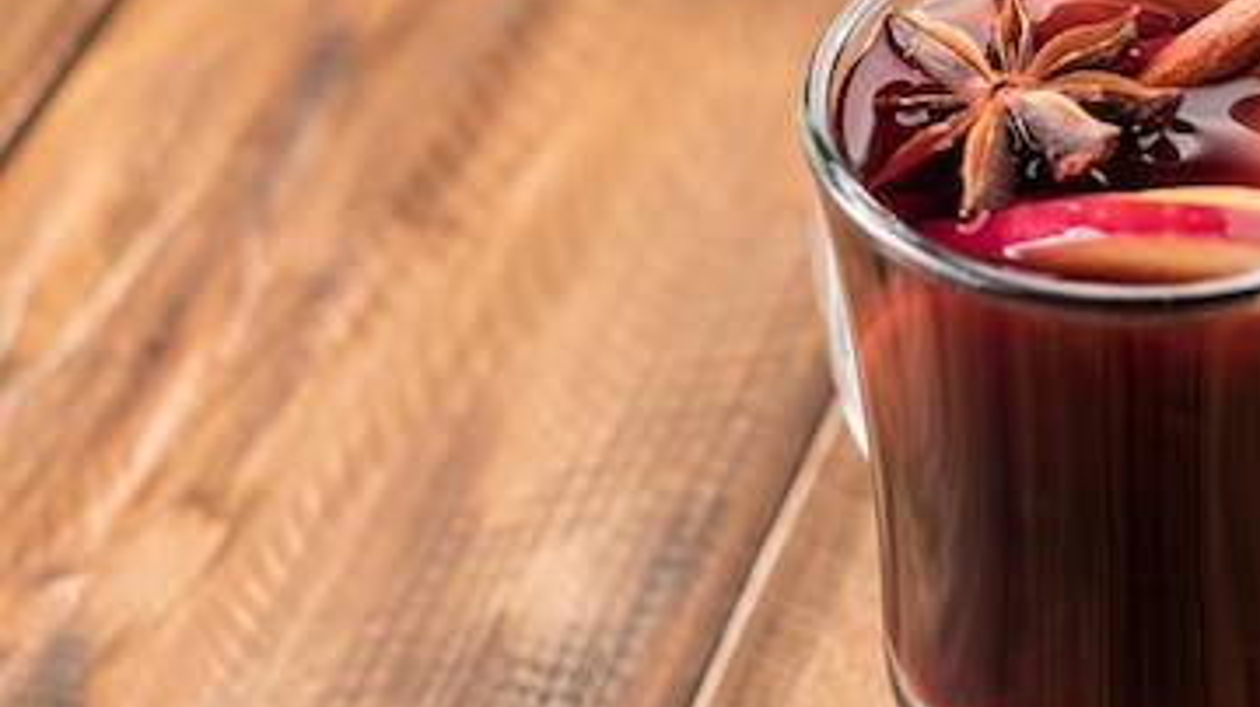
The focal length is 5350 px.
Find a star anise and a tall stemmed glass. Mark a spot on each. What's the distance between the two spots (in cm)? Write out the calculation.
Star anise: pixel (1016, 99), depth ≈ 63.6 cm
Tall stemmed glass: pixel (1139, 495), depth ≈ 62.7 cm
Offset across the image ≈ 4.8 cm
Depth offset = 63.6 - 62.7 = 0.9 cm
Distance = sqrt(offset across the image^2 + depth offset^2) = sqrt(4.8^2 + 0.9^2) = 4.9 cm
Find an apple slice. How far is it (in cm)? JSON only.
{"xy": [1132, 236], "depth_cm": 61.8}
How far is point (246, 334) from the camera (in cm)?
80.4
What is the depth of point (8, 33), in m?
0.875
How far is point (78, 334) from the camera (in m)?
0.806
